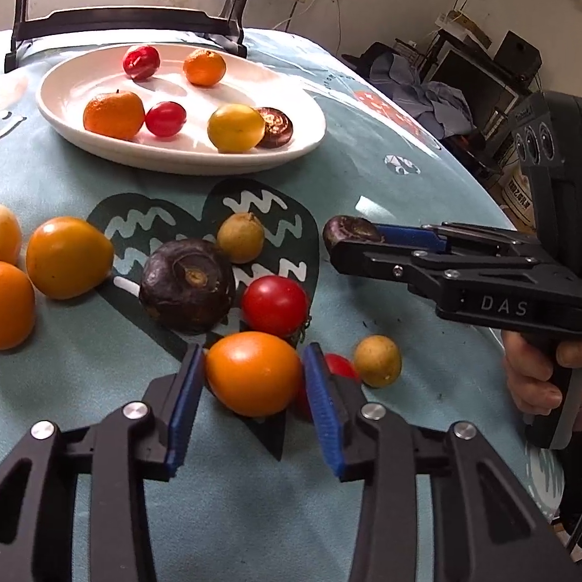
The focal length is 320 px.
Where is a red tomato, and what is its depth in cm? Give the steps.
Pixel: (275, 303)
Opposite edges: (243, 296), (308, 314)
Span in the image = √((308 − 243)² + (314 − 296)²) = 67 px
Actual span ≈ 3.1 cm
Depth = focal length × actual span ÷ span in the image = 320 × 3.1 ÷ 67 = 14.8 cm
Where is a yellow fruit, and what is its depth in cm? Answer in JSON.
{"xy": [69, 257], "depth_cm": 11.7}
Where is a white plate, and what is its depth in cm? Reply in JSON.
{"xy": [72, 83], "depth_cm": 21.8}
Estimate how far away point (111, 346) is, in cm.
12.7
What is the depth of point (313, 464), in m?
0.119
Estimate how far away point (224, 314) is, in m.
0.143
